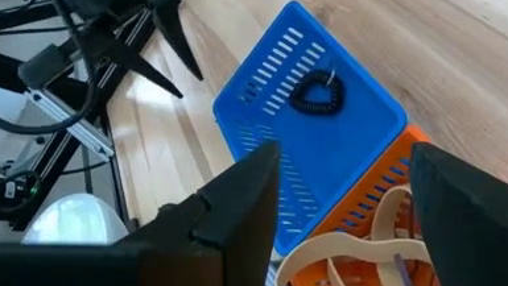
Prompt: If a hook dragged the orange basket at 388,174 horizontally until it reached the nearer side edge of the picture, would it move left or right?
Response: Right

Prompt: If someone looks at a mirrored copy of this photo, which side, left or right, should they search for the blue basket at 333,144?
Response: Left

